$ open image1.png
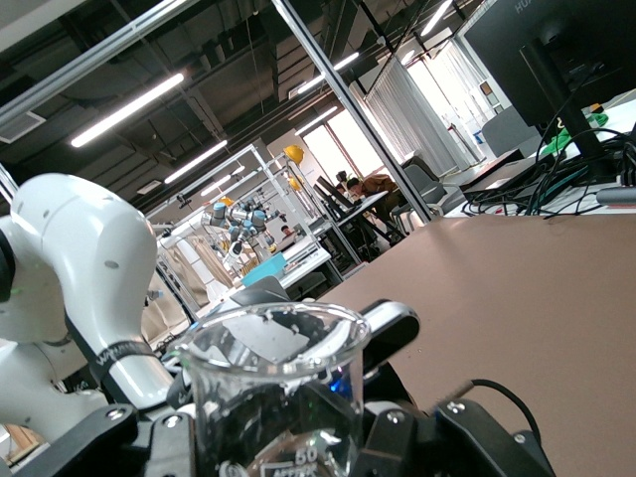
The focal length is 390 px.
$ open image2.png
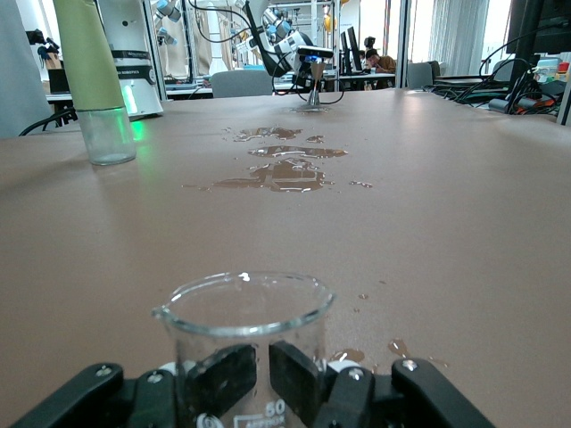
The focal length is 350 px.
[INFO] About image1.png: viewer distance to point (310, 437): 100 millimeters.
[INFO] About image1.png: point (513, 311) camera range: 561 millimeters.
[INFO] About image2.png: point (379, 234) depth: 286 millimeters.
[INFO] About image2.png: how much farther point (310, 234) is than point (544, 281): 75 millimeters.
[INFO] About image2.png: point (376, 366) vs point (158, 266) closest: Point (376, 366).
